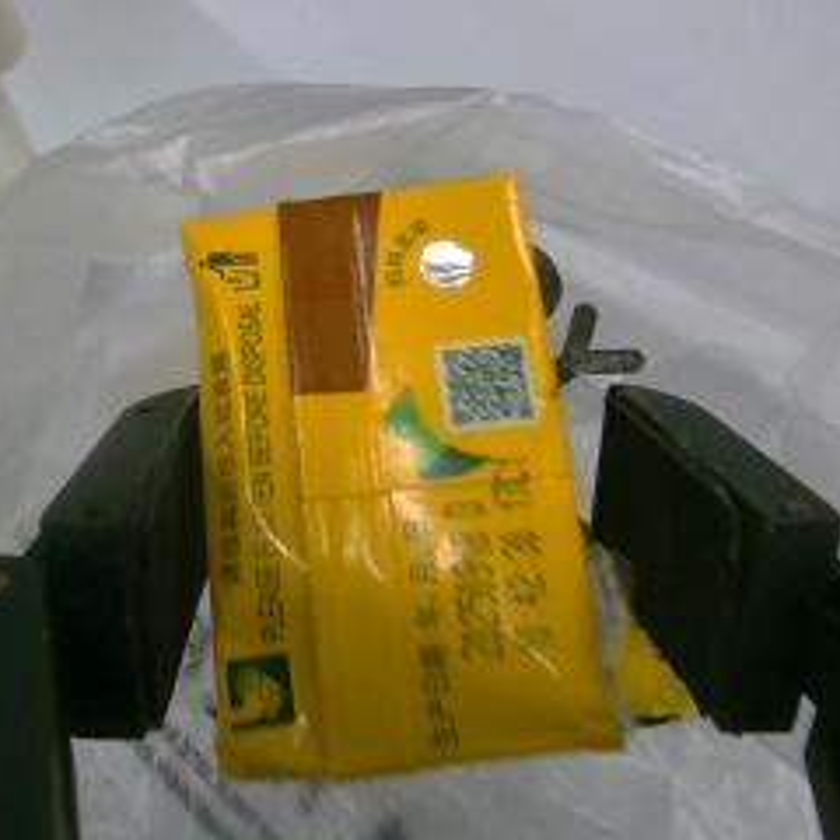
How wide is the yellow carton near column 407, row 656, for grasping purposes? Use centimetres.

3.8 centimetres

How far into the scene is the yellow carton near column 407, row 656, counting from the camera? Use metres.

0.075 metres

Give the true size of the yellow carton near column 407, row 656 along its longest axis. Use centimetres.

6.2 centimetres

